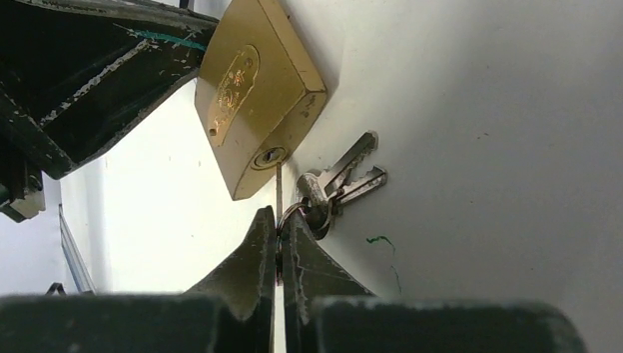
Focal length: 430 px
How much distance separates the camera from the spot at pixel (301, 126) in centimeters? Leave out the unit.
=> 14.1
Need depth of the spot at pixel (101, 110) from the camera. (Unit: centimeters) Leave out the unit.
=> 15.6
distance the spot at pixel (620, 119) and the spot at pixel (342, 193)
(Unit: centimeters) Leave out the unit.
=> 7.4
